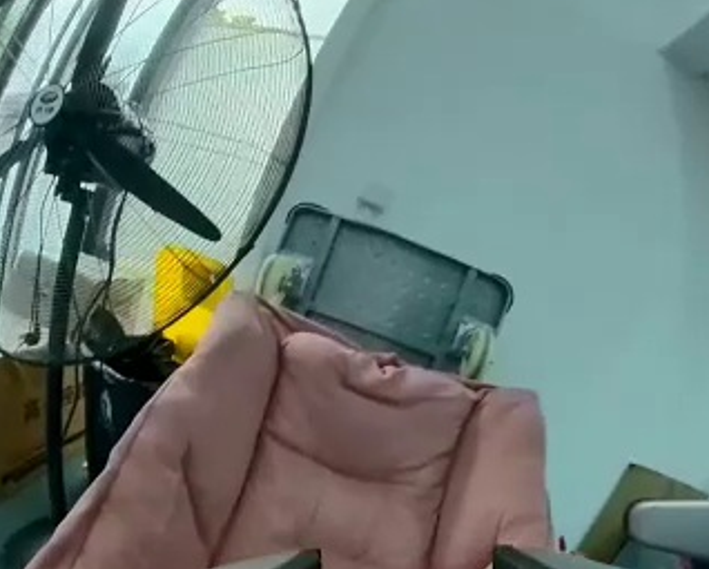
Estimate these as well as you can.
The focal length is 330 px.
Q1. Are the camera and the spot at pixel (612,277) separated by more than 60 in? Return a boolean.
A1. False

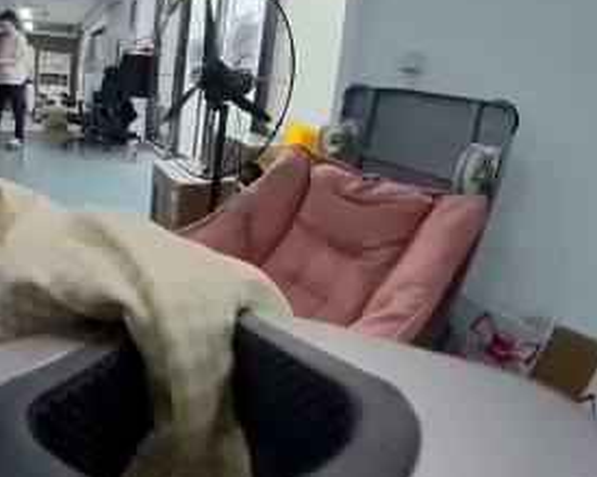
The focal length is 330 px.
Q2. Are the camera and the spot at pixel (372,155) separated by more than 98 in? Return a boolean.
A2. False

